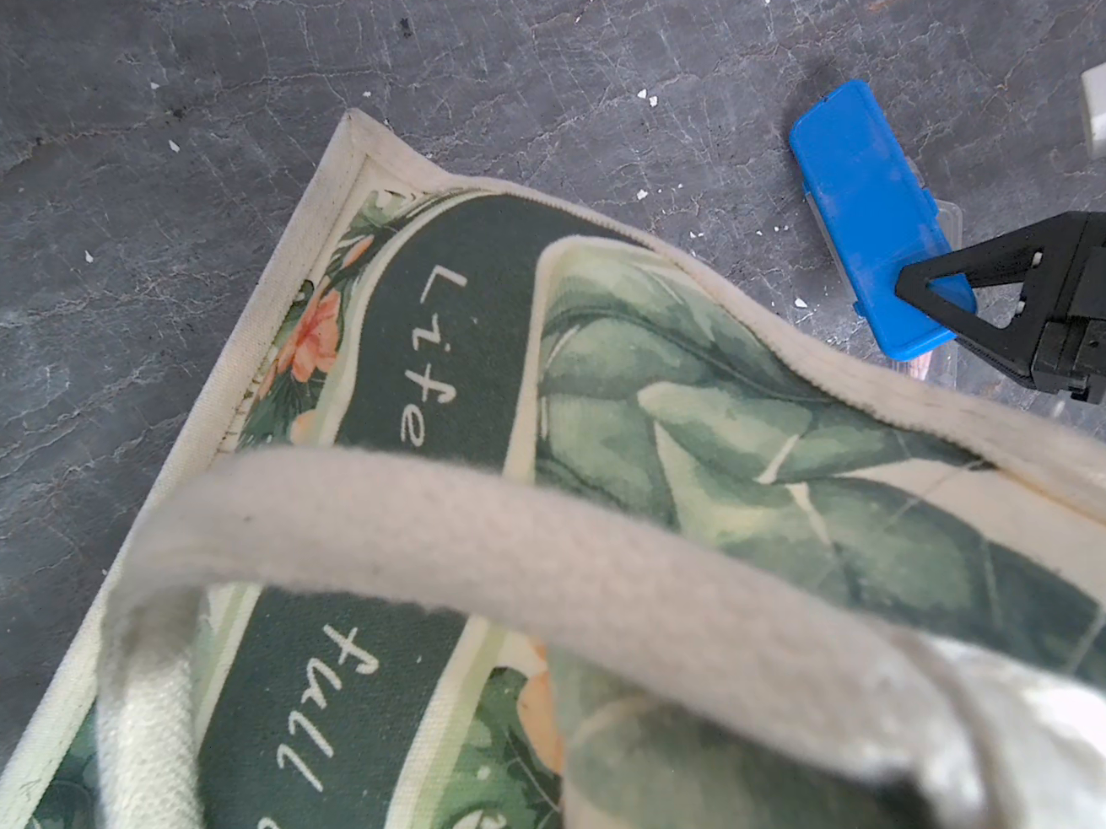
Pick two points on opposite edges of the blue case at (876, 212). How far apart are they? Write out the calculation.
Real span ≈ 15.5 cm
Edges: (826, 98), (935, 347)
Apparent span = sqrt((935 - 826)^2 + (347 - 98)^2) = 272 px
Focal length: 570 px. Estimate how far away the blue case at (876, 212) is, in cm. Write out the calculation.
Depth = focal length * real span / apparent span = 570 * 15.5 / 272 = 32.5 cm
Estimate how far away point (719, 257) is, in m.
0.34
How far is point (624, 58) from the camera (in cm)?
32.0
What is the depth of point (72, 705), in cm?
23.7
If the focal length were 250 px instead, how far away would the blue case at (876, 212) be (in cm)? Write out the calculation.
Depth = focal length * real span / apparent span = 250 * 15.5 / 272 = 14.2 cm
